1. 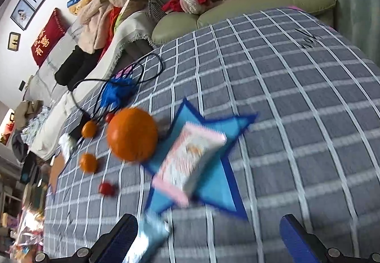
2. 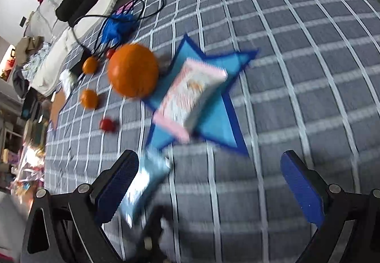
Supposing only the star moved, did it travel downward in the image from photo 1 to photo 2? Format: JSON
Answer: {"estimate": "no"}
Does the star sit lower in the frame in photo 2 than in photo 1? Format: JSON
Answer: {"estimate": "no"}
